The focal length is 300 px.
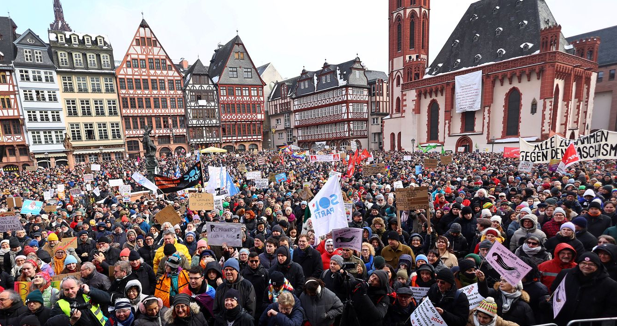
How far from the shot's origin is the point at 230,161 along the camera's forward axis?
31.9 metres

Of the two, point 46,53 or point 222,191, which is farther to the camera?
point 46,53

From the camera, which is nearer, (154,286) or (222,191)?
(154,286)

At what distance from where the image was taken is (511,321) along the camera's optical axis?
3596mm

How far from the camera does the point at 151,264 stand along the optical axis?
5.98 metres

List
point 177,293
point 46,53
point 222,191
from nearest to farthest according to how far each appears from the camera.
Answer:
1. point 177,293
2. point 222,191
3. point 46,53

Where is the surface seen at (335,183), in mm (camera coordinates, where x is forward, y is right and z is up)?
(6497, 563, -441)

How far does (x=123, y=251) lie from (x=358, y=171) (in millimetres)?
14926

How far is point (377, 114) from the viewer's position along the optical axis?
50.4 meters

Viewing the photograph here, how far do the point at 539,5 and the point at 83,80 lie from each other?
182ft

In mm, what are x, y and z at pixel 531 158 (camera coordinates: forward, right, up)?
(12783, 9055, 160)

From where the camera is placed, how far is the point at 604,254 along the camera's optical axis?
13.2 feet

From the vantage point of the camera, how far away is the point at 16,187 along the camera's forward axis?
19.5 meters

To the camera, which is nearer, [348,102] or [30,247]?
[30,247]

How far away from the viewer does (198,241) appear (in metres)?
5.56

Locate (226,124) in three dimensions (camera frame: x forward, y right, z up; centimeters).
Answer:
(4760, -1309, 619)

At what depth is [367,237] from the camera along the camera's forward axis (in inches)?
252

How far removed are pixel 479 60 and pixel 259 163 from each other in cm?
2947

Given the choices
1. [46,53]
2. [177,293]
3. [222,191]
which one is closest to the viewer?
[177,293]

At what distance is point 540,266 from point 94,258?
7.02 m

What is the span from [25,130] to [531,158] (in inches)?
1883

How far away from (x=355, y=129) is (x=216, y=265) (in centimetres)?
4549

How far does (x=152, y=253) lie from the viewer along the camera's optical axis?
6.01m
